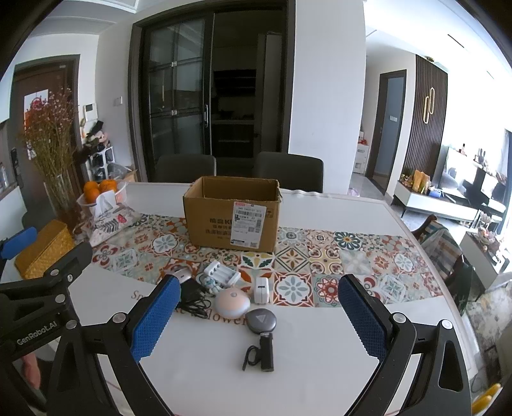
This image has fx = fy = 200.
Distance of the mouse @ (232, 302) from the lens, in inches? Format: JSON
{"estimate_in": 14.0}
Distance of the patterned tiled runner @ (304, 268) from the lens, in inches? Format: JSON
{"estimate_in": 19.0}
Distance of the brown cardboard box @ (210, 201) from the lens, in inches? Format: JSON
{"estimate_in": 17.5}
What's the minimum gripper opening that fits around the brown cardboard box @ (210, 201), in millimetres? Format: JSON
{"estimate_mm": 229}
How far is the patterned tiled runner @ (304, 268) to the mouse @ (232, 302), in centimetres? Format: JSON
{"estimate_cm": 21.4}
